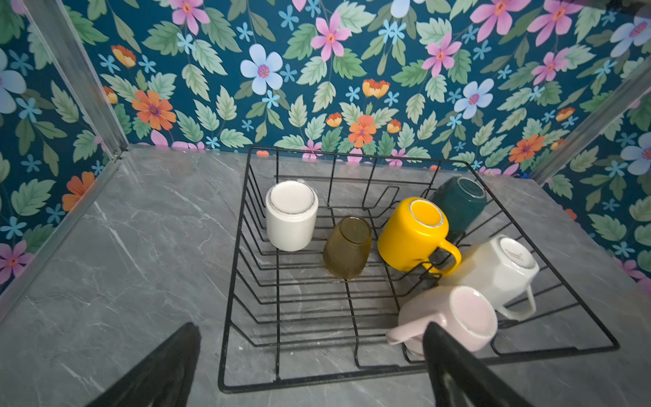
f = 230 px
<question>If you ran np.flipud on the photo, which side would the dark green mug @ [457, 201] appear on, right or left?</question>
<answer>Right</answer>
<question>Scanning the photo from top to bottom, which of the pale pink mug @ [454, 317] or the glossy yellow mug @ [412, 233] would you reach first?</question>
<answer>The glossy yellow mug</answer>
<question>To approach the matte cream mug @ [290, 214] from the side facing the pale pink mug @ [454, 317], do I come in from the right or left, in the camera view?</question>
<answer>Right</answer>
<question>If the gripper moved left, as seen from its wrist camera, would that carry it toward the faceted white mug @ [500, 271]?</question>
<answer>No</answer>
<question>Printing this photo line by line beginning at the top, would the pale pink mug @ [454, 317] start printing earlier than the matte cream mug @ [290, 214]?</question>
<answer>No</answer>
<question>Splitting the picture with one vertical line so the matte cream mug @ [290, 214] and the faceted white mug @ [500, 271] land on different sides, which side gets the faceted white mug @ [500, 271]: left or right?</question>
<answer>Right</answer>
